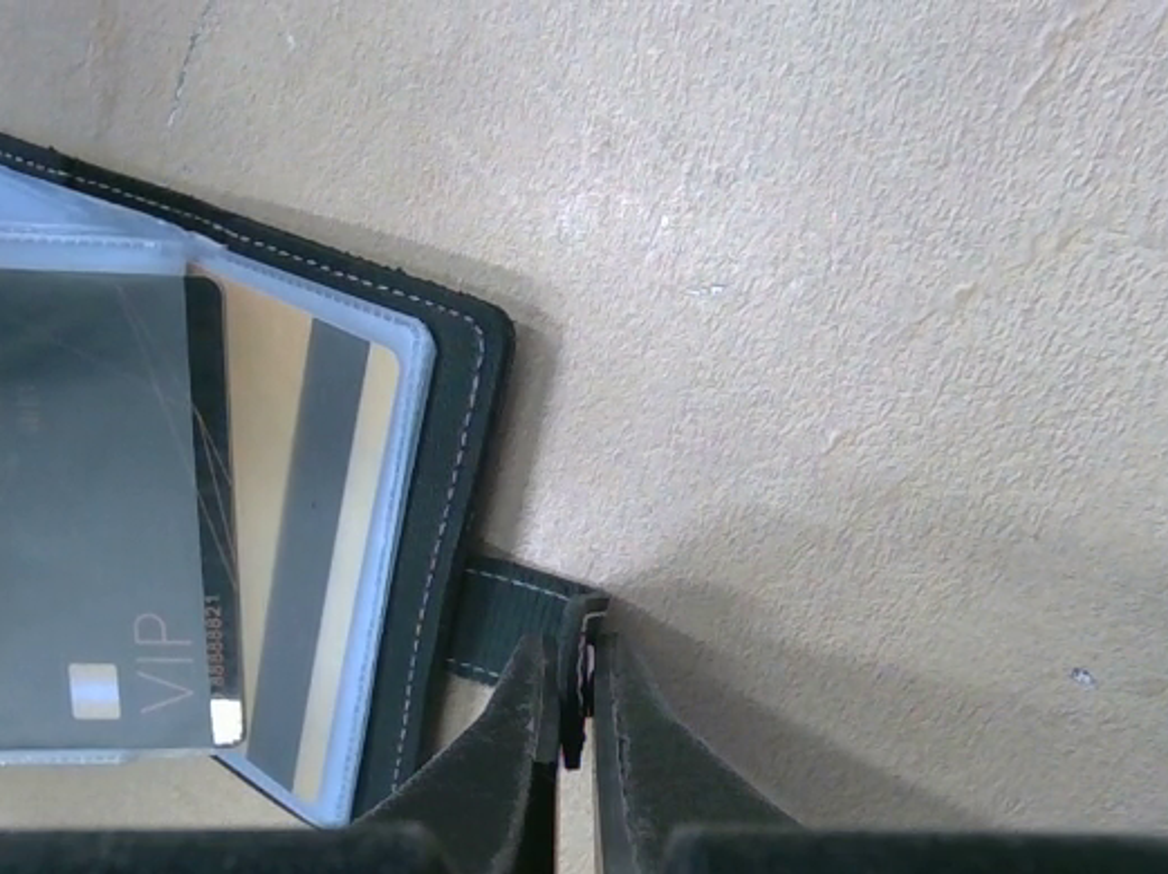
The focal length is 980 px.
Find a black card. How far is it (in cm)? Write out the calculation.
Pixel: (50, 364)
Endpoints: (49, 273), (74, 749)
Apparent span = sqrt((74 - 49)^2 + (749 - 273)^2) = 477 px
True span: about 8.4 cm
Depth = focal length * true span / apparent span = 980 * 8.4 / 477 = 17.3 cm
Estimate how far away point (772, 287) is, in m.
0.13
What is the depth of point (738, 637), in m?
0.15
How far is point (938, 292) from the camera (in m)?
0.12
